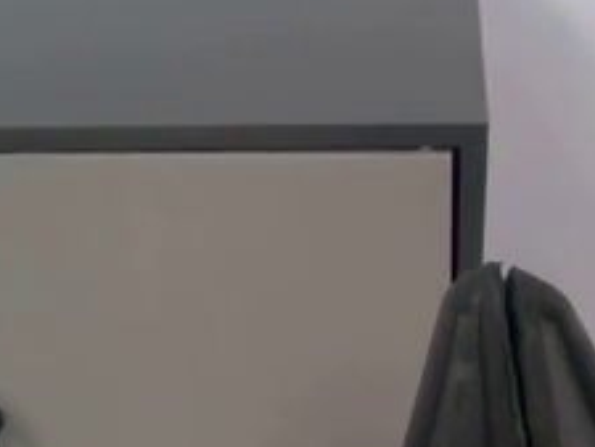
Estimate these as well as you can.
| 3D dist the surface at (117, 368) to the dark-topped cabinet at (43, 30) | 14.5 cm |
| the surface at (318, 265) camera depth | 32.6 cm |
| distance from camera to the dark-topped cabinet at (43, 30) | 39.8 cm |
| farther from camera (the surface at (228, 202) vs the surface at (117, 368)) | the surface at (117, 368) |
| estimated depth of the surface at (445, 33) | 36.6 cm |
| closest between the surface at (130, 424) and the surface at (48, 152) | the surface at (48, 152) |
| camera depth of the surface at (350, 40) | 36.4 cm |
